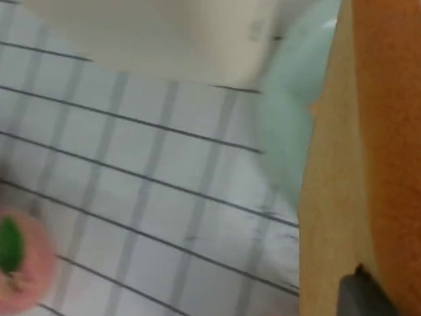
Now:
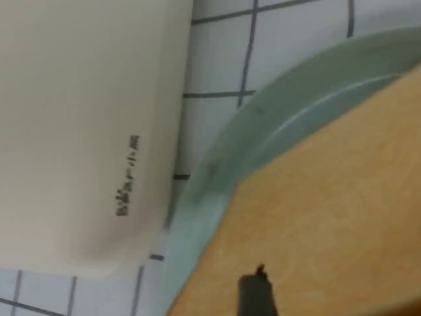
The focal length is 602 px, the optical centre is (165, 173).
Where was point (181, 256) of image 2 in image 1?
[274, 85]
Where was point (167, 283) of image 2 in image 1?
[261, 101]
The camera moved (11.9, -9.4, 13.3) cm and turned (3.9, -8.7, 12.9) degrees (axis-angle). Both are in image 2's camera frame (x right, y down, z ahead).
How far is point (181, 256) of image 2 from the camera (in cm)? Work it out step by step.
In image 1: (274, 85)
Lens distortion: small
With the camera's turn undone = (274, 85) rotated by (-3.9, 8.7, -12.9) degrees = (351, 91)
Disparity in x = 351 - 181 = 170 px
Pixels from centre = 351 - 165 = 186 px
Depth = (focal length * move right - pixels from centre * move ahead) / disparity = (602 * 11.9 - 186 * 13.3) / 170 = (7163.8 - 2473.8) / 170 = 4690 / 170 = 27.6 cm
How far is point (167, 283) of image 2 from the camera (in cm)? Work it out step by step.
In image 1: (261, 101)
Lens distortion: small
With the camera's turn undone = (261, 101) rotated by (-3.9, 8.7, -12.9) degrees = (341, 110)
Disparity in x = 341 - 167 = 174 px
Pixels from centre = 341 - 165 = 176 px
Depth = (focal length * move right - pixels from centre * move ahead) / disparity = (602 * 11.9 - 176 * 13.3) / 174 = (7163.8 - 2340.8) / 174 = 4823 / 174 = 27.7 cm
